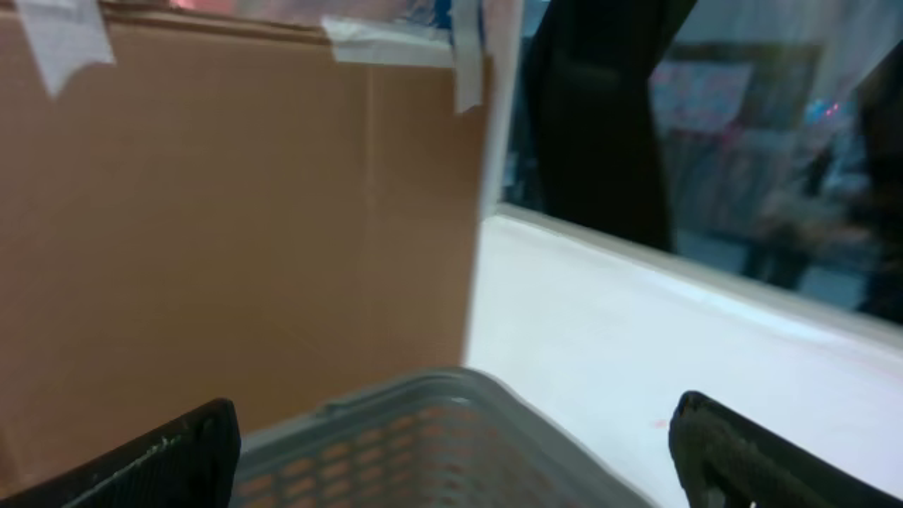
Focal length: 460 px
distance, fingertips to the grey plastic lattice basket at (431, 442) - 43 centimeters.
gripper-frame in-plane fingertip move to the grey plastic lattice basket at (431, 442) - Left: 3 centimeters, down: 33 centimeters.
